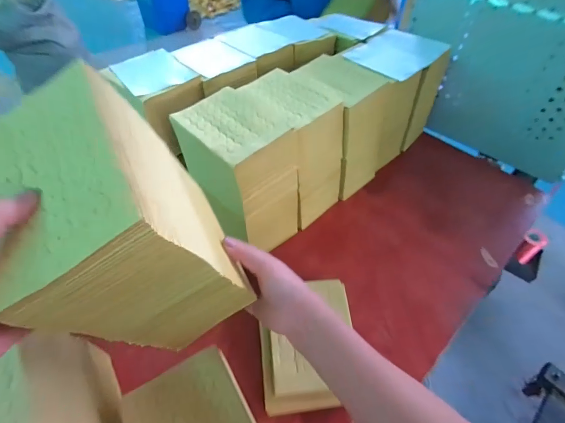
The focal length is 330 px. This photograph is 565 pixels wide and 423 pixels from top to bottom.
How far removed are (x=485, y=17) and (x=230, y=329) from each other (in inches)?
32.53

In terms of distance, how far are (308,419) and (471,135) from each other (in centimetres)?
79.4

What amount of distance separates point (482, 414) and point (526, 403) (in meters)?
0.15

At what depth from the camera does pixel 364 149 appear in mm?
679

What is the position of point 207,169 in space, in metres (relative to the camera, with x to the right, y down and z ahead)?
(-0.112, -0.063, 0.493)

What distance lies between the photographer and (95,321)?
0.27 metres

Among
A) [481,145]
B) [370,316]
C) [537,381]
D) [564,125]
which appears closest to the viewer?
[370,316]

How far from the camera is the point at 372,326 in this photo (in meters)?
0.53

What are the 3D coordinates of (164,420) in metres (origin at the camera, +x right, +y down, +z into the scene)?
(-0.126, 0.223, 0.355)

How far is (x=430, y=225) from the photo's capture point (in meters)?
0.67

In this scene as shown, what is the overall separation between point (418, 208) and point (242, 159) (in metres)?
0.42

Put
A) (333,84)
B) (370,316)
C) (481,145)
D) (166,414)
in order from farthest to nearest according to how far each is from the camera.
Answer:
(481,145) > (333,84) > (370,316) > (166,414)

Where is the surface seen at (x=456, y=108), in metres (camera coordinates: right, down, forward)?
(0.446, -0.266, 0.854)

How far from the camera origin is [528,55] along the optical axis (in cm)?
70.3

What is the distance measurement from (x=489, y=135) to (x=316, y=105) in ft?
1.82

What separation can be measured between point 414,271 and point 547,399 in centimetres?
101.8

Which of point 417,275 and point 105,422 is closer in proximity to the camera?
point 105,422

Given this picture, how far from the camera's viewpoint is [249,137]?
0.48 m

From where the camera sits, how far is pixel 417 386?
32.7 cm

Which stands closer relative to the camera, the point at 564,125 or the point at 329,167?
the point at 329,167

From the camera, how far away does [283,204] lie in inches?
22.65

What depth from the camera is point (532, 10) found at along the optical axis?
671mm

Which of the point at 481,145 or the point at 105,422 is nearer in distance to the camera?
the point at 105,422
